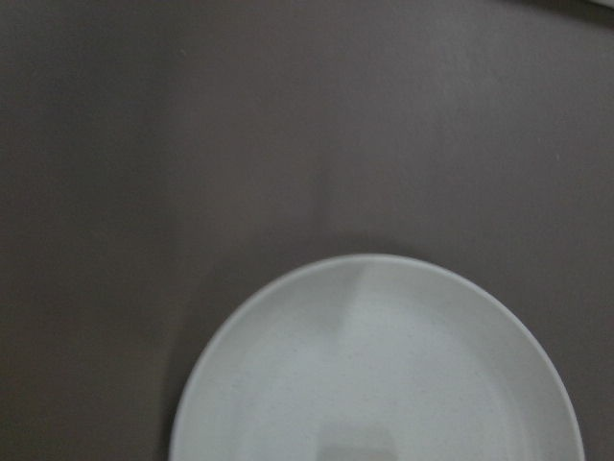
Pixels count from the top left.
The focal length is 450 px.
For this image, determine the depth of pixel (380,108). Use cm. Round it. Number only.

26

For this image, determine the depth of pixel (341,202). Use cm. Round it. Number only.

25

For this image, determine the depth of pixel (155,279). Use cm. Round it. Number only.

23

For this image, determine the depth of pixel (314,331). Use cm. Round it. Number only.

23

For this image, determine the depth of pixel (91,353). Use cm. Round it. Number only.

23

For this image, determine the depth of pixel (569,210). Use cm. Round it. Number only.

26

